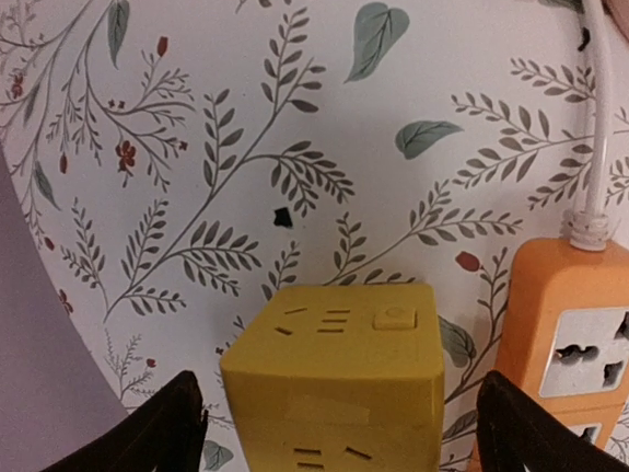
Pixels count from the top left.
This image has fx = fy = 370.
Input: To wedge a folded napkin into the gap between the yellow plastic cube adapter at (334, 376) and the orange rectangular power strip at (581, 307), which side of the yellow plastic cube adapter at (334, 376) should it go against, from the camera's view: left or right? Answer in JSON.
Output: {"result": "right"}
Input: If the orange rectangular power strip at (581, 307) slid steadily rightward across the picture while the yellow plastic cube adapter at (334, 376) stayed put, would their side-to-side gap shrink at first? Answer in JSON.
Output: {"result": "no"}
